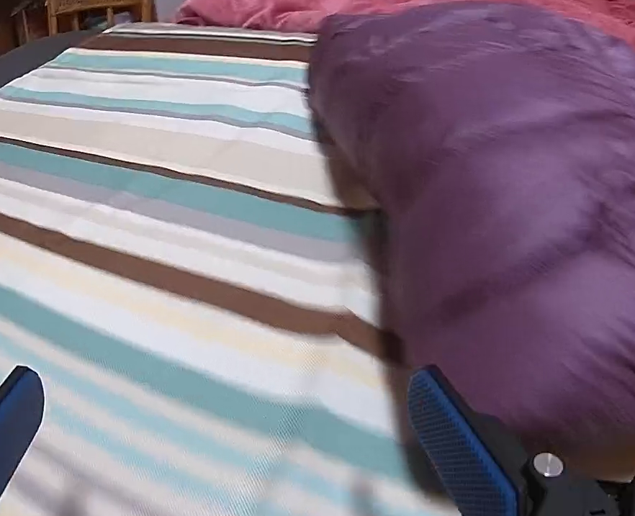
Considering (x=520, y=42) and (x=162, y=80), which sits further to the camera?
(x=162, y=80)

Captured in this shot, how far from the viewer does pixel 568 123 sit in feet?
0.557

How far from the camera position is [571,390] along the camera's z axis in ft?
0.384

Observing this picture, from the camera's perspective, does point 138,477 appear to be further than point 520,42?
No

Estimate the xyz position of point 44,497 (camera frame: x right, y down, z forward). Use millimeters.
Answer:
(-99, 94, 128)

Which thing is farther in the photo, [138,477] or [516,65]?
[516,65]

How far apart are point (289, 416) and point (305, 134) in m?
0.218

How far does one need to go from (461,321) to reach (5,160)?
1.124 ft

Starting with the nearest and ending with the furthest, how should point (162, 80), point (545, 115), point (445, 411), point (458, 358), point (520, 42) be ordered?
1. point (445, 411)
2. point (458, 358)
3. point (545, 115)
4. point (520, 42)
5. point (162, 80)

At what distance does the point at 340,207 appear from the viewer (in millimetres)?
265

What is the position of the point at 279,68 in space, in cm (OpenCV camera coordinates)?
(-3.1, -18.6, 40.8)

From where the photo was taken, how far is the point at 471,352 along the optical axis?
13.7cm

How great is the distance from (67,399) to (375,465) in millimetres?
129

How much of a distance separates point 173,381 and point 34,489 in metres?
0.075

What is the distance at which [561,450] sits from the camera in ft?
0.396

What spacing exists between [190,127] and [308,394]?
235 mm

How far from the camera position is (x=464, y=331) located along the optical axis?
14.1 centimetres

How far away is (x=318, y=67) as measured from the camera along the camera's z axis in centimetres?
31.0

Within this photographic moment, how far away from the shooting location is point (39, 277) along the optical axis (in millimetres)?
204

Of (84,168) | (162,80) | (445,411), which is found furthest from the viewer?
(162,80)

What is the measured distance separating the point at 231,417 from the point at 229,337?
0.040 meters

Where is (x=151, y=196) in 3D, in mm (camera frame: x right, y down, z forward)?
(-102, -38, 260)

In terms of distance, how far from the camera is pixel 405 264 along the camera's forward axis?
174 mm
